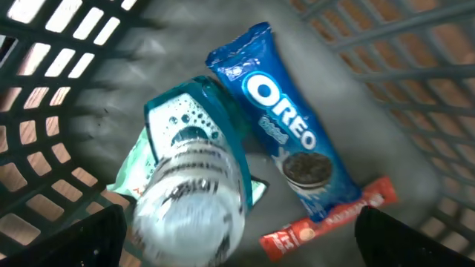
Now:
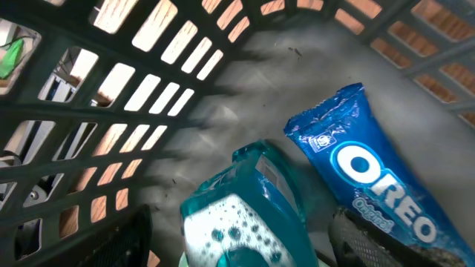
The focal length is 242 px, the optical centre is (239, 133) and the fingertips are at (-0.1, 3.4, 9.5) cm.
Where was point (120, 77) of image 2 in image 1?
out of view
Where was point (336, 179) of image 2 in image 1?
[246, 102]
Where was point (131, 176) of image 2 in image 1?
[60, 104]
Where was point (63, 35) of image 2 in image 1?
out of view
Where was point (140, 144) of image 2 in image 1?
[67, 71]
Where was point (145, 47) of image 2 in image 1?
out of view
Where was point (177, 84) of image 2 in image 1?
[100, 10]
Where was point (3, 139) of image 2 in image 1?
out of view
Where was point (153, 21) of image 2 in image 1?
out of view
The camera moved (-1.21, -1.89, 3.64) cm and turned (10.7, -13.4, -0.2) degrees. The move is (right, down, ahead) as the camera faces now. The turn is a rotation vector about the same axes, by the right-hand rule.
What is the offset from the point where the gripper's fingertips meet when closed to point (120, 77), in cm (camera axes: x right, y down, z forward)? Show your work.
Match in image 1: out of view, so can't triangulate
Depth ~ 11.4 cm
Right of the camera = (x - centre x) * depth / focal length = (120 - 239) * 11.4 / 242 = -5.6 cm
Down from the camera = (y - centre y) * depth / focal length = (77 - 133) * 11.4 / 242 = -2.6 cm
Offset = (right, down, depth) - fingertips = (-5.6, -2.6, 11.4) - (-0.1, 3.4, 9.5) = (-5.5, -6.0, 1.9) cm
Would the fingertips close on that exact spot? no
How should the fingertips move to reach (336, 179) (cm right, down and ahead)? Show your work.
Match in image 1: (246, 102)
Lens distortion: small
Corrected for the turn = (246, 102) rotated by (-10.7, 13.4, 0.2) degrees = (304, 147)
Shift in x = 304 - 336 = -32 px
Pixels from centre = 304 - 239 = 65 px
Depth = (focal length * move right - pixels from centre * move ahead) / shift = (242 * (-1.21) - 65 * 3.64) / (-32) = (-292.82 - 236.6) / (-32) = -529.42 / (-32) = 16.5 cm
Right of the camera = (x - centre x) * depth / focal length = (336 - 239) * 16.5 / 242 = 6.6 cm
Down from the camera = (y - centre y) * depth / focal length = (179 - 133) * 16.5 / 242 = 3.1 cm
Offset = (right, down, depth) - fingertips = (6.6, 3.1, 16.5) - (-0.1, 3.4, 9.5) = (6.7, -0.3, 7.0) cm
Would the fingertips close on that exact spot? no
